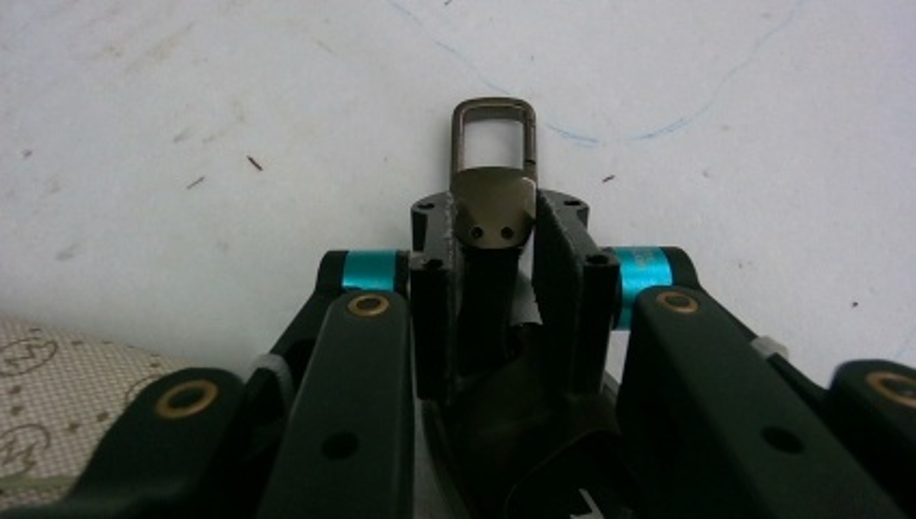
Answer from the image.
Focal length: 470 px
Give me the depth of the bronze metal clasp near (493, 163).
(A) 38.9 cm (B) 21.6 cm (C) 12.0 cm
(C) 12.0 cm

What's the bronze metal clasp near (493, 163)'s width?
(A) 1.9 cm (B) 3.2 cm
(A) 1.9 cm

